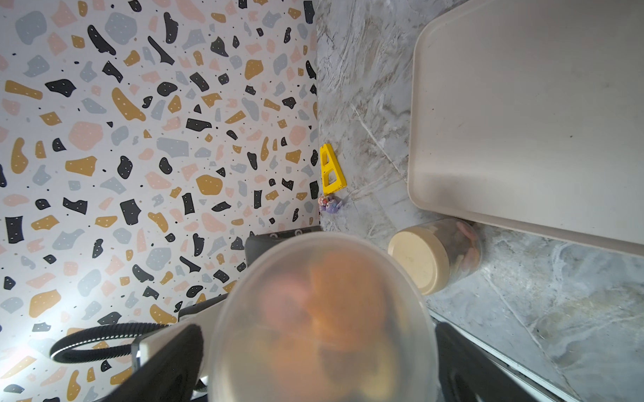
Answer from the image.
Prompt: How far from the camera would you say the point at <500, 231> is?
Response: roughly 32.0cm

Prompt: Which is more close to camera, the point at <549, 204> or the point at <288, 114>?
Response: the point at <549, 204>

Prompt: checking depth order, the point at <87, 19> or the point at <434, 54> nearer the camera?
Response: the point at <434, 54>

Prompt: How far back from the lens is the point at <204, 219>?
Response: roughly 65.0cm

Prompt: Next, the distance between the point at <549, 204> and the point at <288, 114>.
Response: roughly 63.0cm

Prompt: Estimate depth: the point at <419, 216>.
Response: roughly 42.8cm

